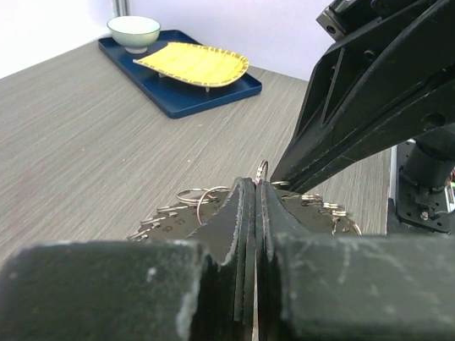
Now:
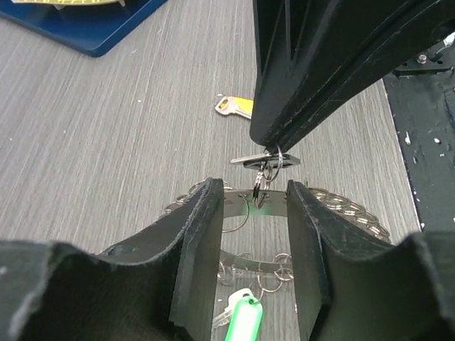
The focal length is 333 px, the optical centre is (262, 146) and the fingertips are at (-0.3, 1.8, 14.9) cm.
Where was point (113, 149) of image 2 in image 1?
[153, 187]
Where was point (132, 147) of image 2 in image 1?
[168, 192]
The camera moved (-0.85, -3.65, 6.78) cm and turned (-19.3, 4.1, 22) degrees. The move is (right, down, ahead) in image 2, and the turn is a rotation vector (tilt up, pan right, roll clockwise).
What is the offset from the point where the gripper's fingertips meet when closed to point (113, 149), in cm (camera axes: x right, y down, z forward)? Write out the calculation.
Match in image 1: (153, 187)
Lens distortion: small
Without the rotation = (153, 187) rotated by (19.3, -4.1, -22) degrees = (129, 120)
Shift in y = 120 − 149 = -29 px
Pixels from centre = 120 − 146 = -26 px
Depth = (focal length × move down − pixels from centre × move ahead) ÷ shift = (333 × (-3.65) − (-26) × 6.78) ÷ (-29) = (-1215.45 − (-176.28)) ÷ (-29) = -1039.17 ÷ (-29) = 35.8 cm
Right of the camera = (x − centre x) × depth ÷ focal length = (113 − 262) × 35.8 ÷ 333 = -16.0 cm
Down from the camera = (y − centre y) × depth ÷ focal length = (149 − 146) × 35.8 ÷ 333 = 0.3 cm
From the fingertips = (right, down, depth) − fingertips = (-16.0, 0.3, 35.8) − (-0.3, 1.8, 14.9) = (-15.7, -1.5, 20.9) cm
Between the fingers? no
